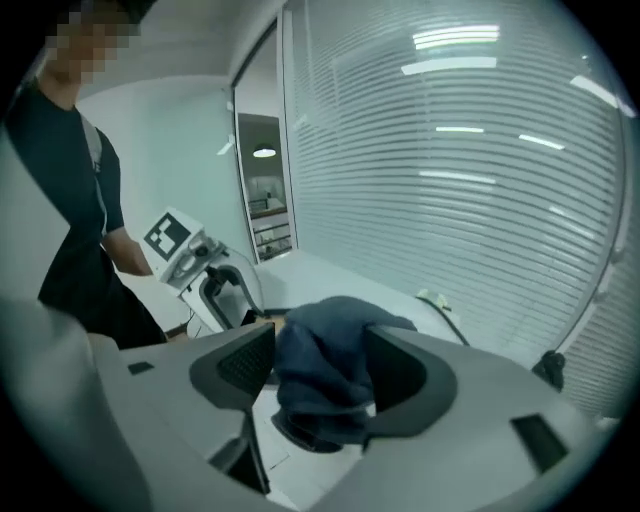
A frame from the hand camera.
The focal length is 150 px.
camera-nearest of the surface at (226, 258) and the surface at (195, 162):
the surface at (226, 258)
estimated depth of the surface at (447, 273):
33.3cm
closer to viewer the surface at (278, 184) vs the surface at (420, 197):
the surface at (420, 197)
the surface at (362, 185) range from camera:
45.4cm
the surface at (226, 258) → the surface at (420, 197) length:
44.9cm
the surface at (226, 214) depth (from camera):
126.4cm
dist the surface at (226, 214) to the surface at (362, 185):
130.8cm
range the surface at (278, 184) to the surface at (447, 273):
308.5cm
